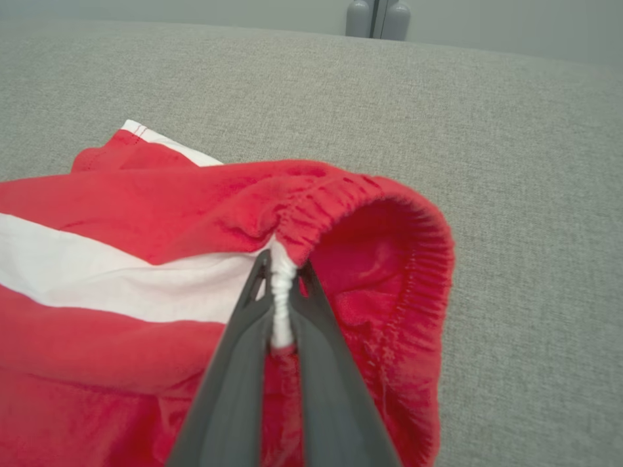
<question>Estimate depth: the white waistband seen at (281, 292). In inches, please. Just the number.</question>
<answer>3.3</answer>
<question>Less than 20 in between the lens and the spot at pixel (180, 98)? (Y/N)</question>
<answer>Y</answer>
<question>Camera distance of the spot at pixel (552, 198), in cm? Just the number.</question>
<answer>19.5</answer>
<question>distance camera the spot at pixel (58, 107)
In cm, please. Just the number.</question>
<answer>23.0</answer>
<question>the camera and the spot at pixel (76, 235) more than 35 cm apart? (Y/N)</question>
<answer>N</answer>
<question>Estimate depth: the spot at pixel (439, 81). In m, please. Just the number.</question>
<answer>0.253</answer>
